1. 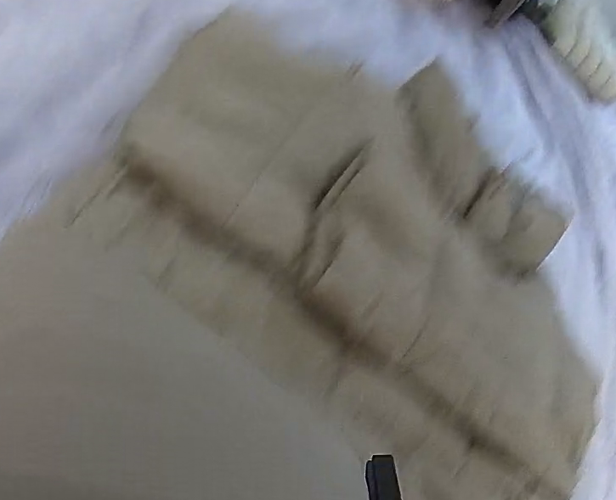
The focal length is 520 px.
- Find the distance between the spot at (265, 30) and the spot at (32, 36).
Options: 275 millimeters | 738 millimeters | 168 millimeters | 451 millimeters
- 168 millimeters
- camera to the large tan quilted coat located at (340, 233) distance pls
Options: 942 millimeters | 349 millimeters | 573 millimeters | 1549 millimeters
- 349 millimeters
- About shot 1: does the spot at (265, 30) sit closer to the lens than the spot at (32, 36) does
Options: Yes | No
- No
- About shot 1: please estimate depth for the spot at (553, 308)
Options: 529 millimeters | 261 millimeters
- 529 millimeters
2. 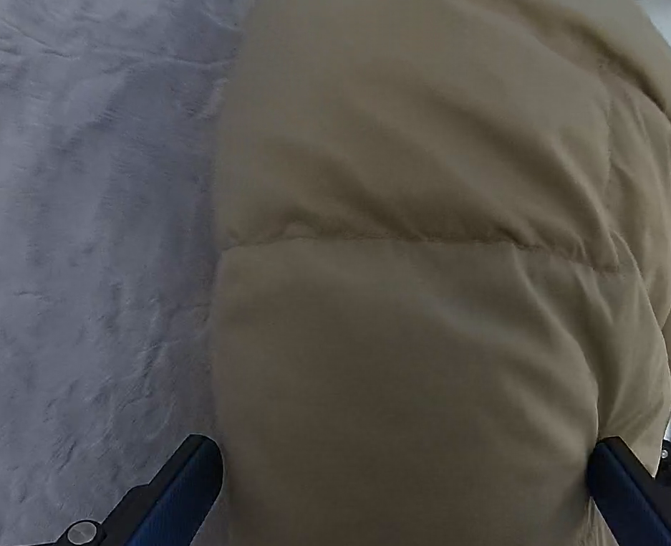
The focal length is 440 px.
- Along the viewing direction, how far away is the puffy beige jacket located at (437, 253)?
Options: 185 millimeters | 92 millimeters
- 92 millimeters
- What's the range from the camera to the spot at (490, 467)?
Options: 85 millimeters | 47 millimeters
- 85 millimeters
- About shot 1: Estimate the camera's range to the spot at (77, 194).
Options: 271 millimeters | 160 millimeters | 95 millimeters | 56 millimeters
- 271 millimeters
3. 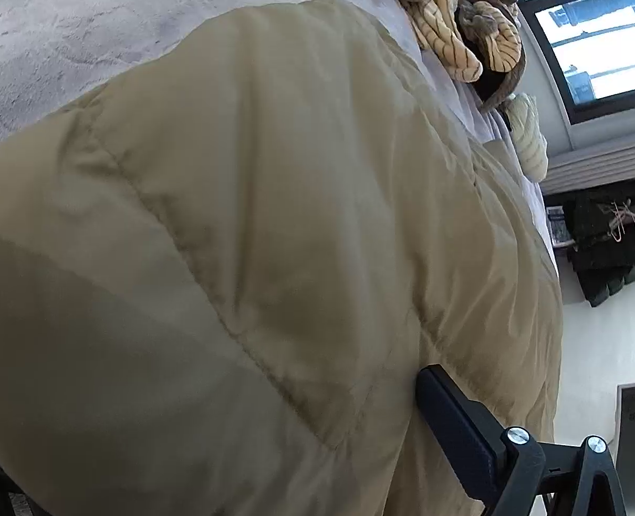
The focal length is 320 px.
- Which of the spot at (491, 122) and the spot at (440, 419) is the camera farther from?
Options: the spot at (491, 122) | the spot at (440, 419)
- the spot at (491, 122)
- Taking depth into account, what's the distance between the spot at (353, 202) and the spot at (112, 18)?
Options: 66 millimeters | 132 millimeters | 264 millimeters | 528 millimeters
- 132 millimeters
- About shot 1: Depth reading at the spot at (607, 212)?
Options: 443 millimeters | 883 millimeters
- 883 millimeters
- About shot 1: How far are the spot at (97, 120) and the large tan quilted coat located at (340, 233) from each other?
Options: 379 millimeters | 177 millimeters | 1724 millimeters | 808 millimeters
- 177 millimeters
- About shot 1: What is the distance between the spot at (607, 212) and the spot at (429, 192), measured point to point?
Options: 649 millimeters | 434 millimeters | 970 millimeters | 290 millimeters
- 649 millimeters
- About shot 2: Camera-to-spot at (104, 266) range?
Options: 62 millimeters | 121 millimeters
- 121 millimeters
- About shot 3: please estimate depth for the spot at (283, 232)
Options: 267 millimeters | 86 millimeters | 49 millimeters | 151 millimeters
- 86 millimeters
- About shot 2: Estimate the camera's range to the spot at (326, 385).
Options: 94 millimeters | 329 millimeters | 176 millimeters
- 94 millimeters
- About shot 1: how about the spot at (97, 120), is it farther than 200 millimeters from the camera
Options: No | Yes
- Yes
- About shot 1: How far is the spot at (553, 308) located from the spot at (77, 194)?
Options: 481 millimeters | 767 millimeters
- 481 millimeters
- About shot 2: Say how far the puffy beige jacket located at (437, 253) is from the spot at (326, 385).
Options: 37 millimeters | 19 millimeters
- 37 millimeters
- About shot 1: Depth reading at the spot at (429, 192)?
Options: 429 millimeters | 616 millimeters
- 429 millimeters
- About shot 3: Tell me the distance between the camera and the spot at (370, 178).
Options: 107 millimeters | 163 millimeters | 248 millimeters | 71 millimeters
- 107 millimeters
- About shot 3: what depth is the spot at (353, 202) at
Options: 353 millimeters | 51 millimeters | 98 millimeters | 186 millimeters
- 98 millimeters
